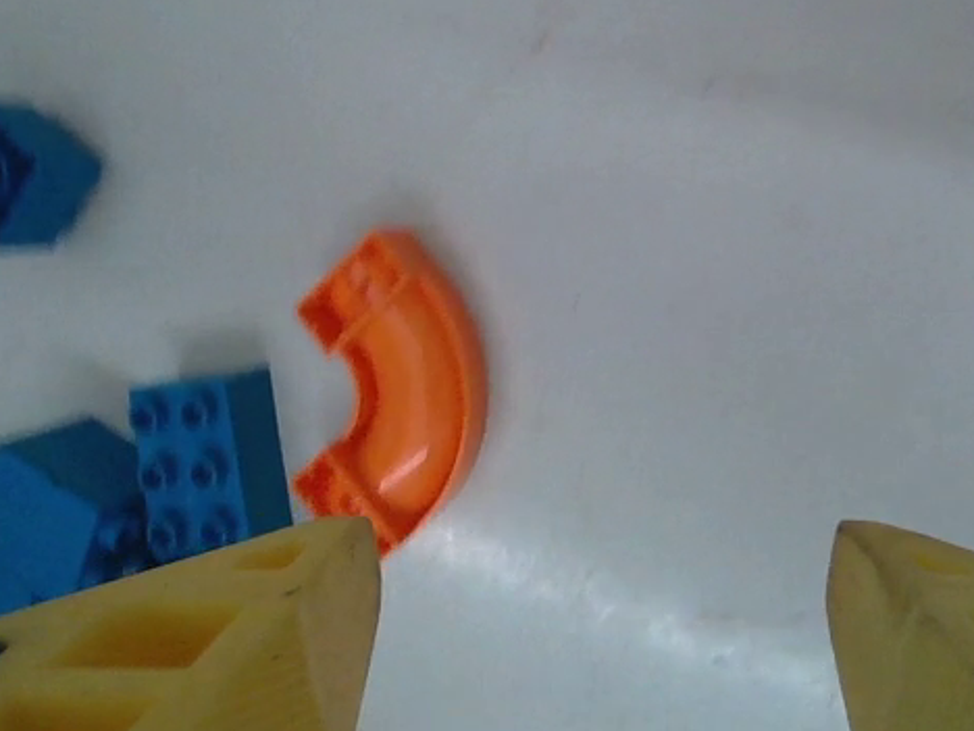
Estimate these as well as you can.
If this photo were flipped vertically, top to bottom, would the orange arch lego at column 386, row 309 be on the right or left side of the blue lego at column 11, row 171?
Right.
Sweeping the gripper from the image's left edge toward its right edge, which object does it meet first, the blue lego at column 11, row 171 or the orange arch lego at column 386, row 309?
The blue lego.
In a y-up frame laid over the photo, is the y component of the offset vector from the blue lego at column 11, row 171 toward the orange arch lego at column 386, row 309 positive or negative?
Negative.
